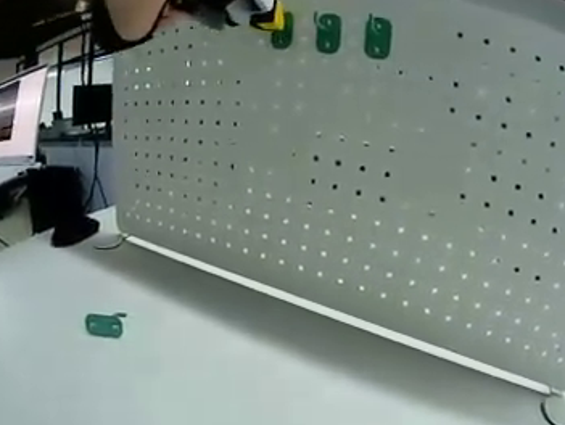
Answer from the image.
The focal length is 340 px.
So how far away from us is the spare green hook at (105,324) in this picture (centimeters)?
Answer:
Its depth is about 30.4 centimeters.
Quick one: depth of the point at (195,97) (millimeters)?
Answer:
The depth is 408 millimeters.
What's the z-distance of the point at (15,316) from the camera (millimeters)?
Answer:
Maybe 308 millimeters.
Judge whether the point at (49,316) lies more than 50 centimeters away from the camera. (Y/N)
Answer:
N
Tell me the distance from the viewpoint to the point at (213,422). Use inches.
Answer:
Roughly 9.0 inches.
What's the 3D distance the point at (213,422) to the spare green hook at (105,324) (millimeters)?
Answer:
The distance is about 160 millimeters.
